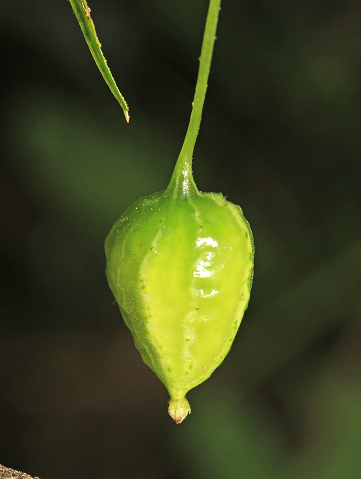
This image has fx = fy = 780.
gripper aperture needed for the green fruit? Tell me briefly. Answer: 11 mm or so.
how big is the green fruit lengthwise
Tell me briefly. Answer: 20 mm or so.
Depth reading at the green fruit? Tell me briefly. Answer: 59 mm from the camera.
